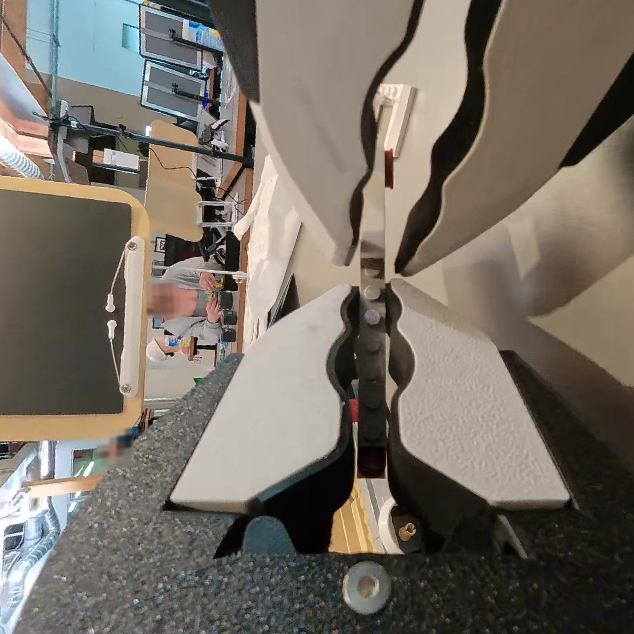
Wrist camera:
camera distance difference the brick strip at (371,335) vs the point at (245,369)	0.02 metres
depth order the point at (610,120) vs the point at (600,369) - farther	the point at (600,369)
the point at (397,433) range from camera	0.07 metres
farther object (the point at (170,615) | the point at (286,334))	the point at (286,334)
